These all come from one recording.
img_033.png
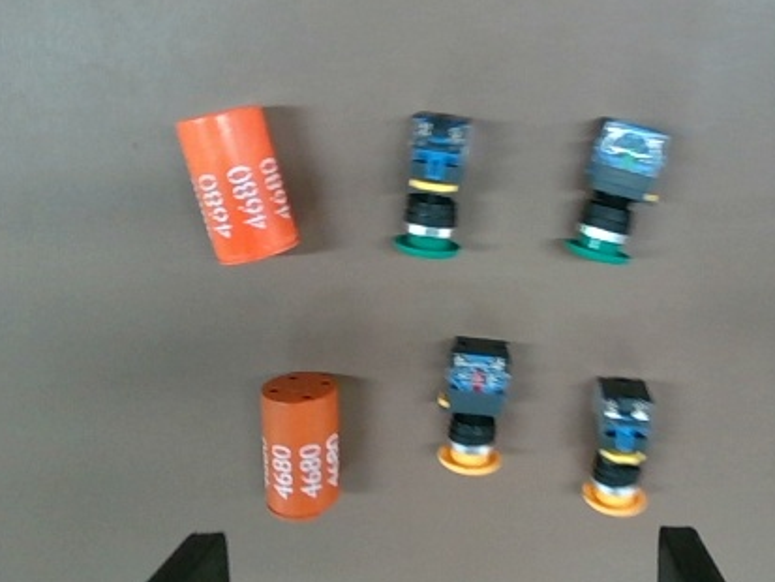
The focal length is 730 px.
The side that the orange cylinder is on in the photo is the left.
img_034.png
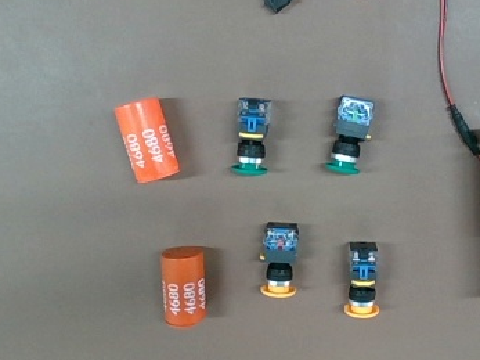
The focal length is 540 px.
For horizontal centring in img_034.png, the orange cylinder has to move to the right.
